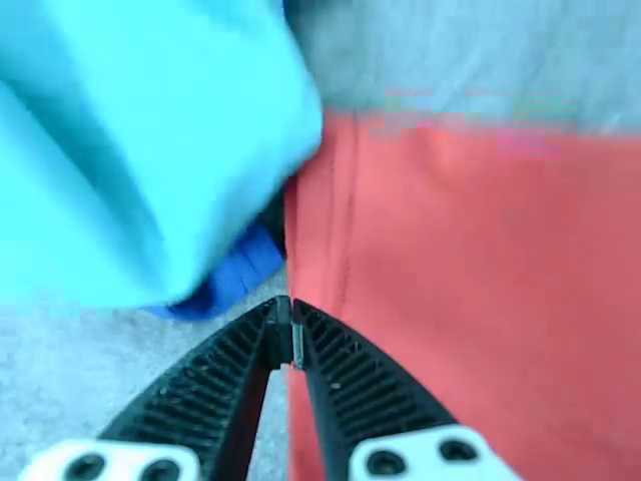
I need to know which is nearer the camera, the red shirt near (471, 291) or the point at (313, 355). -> point at (313, 355)
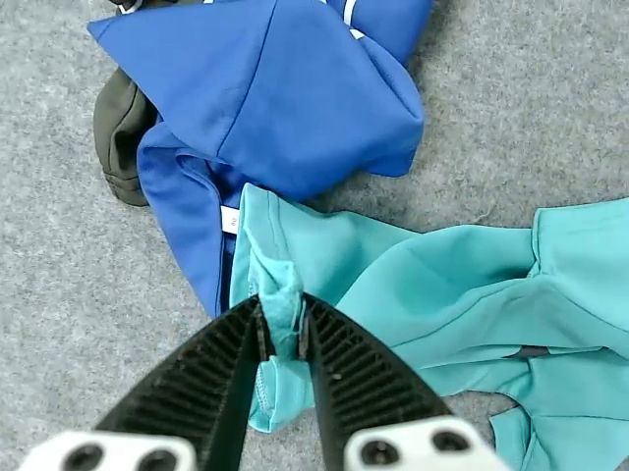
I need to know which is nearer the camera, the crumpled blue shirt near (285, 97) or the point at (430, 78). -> crumpled blue shirt near (285, 97)
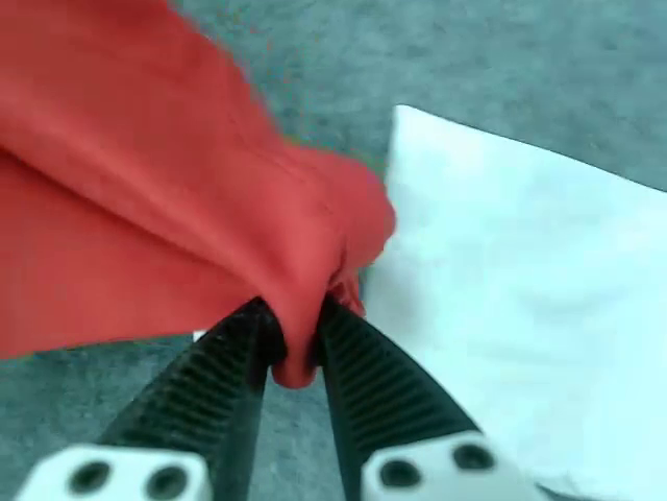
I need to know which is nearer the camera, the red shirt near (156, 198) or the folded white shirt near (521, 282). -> red shirt
